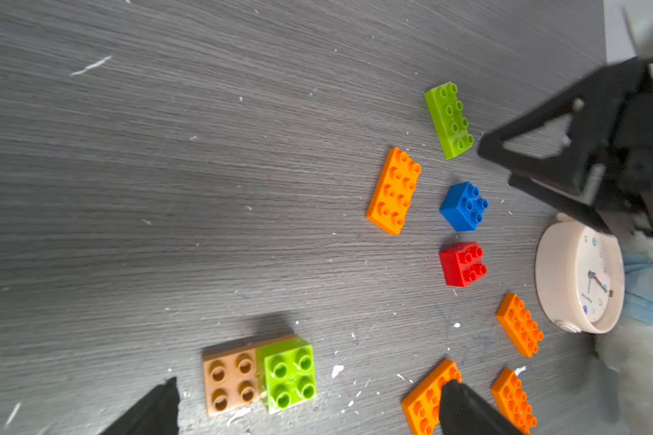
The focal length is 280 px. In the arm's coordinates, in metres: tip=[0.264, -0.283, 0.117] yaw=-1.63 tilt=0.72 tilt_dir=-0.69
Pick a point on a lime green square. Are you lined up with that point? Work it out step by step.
Lime green square: pixel (289, 375)
Spot straight below the gripper: (233, 338)
Error right in the image ≈ 0.027 m
Error up in the image ≈ -0.017 m
Image right, in the arm's axes = (cos(yaw), sin(yaw)) = (cos(-1.63), sin(-1.63)) = (-0.059, -0.998)
Image up, in the arm's axes = (-sin(yaw), cos(yaw)) = (0.998, -0.059)
Move = error right × image right + error up × image up = 0.027 × (-0.059, -0.998) + (-0.017) × (0.998, -0.059) = (-0.019, -0.026) m
New position = tip + move = (0.264, -0.283) + (-0.019, -0.026) = (0.245, -0.309) m
Length of the move = √((-0.019)² + (-0.026)²) = 0.032 m
Lined up (within 0.02 m)? 0.032 ≥ 0.02, so no
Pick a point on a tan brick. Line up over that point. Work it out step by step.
Tan brick: pixel (230, 379)
Spot straight below the gripper: (233, 338)
Error right in the image ≈ -0.004 m
Error up in the image ≈ -0.021 m
Image right, in the arm's axes = (cos(yaw), sin(yaw)) = (cos(-1.63), sin(-1.63)) = (-0.059, -0.998)
Image up, in the arm's axes = (-sin(yaw), cos(yaw)) = (0.998, -0.059)
Move = error right × image right + error up × image up = -0.004 × (-0.059, -0.998) + (-0.021) × (0.998, -0.059) = (-0.021, 0.005) m
New position = tip + move = (0.264, -0.283) + (-0.021, 0.005) = (0.243, -0.278) m
Length of the move = √((-0.021)² + 0.005²) = 0.022 m
Lined up to begin with (within 0.02 m)? 0.022 ≥ 0.02, so no
